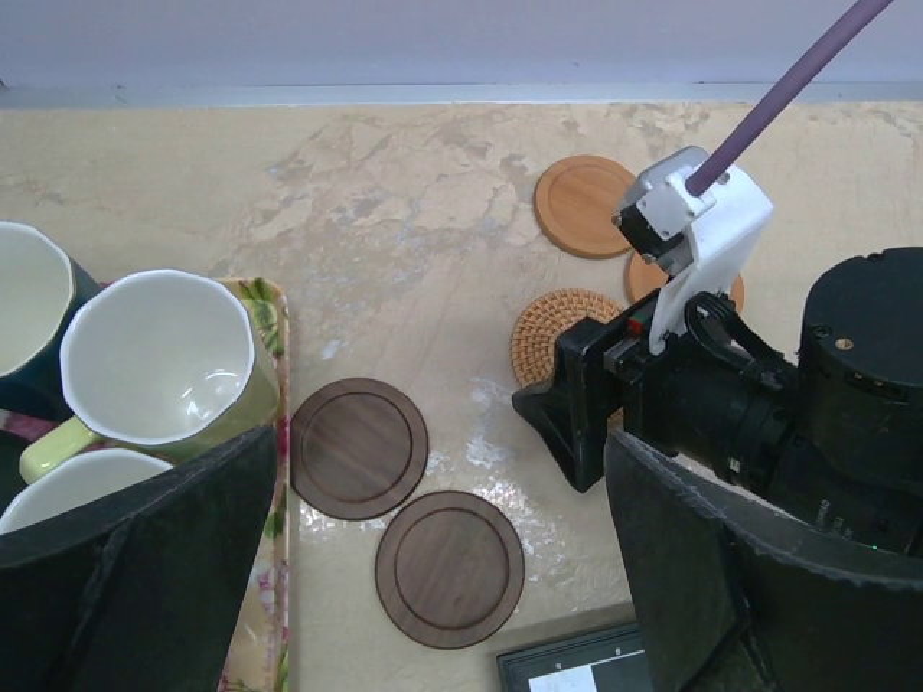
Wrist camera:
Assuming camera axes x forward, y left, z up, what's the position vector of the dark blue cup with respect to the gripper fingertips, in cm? (12.1, 19.7, 5.5)
